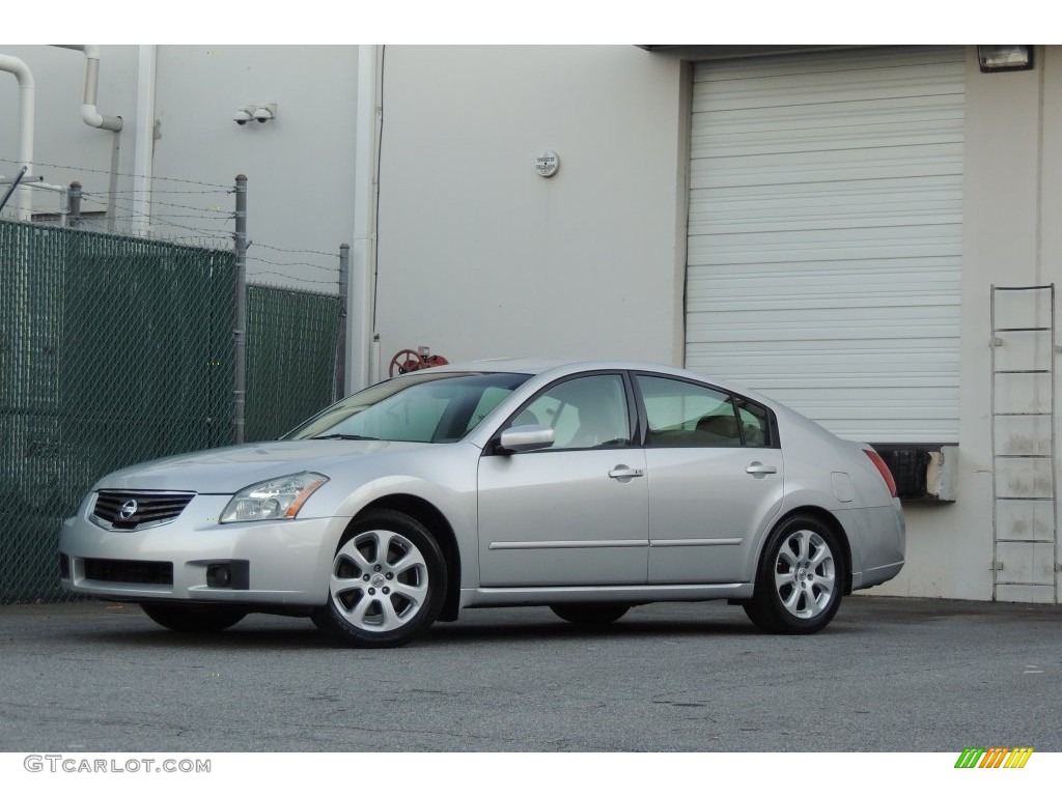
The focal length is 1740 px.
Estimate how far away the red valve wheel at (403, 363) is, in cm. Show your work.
Endpoints: (387, 368), (423, 358)
Real span ≈ 34.3 cm
Span in the image = sqrt((423 - 387)^2 + (368 - 358)^2) = 37 px
Depth = focal length * real span / span in the image = 1740 * 34.3 / 37 = 1613.0 cm
